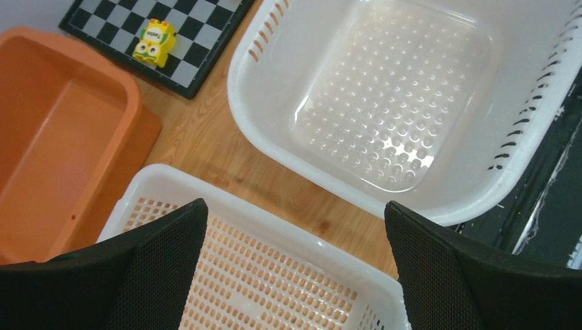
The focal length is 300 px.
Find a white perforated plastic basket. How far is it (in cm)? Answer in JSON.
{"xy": [397, 95], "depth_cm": 42.2}
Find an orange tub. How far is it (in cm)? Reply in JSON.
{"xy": [79, 132], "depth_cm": 50.0}
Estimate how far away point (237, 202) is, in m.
0.327
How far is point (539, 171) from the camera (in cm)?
37.1
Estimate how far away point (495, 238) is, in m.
0.368
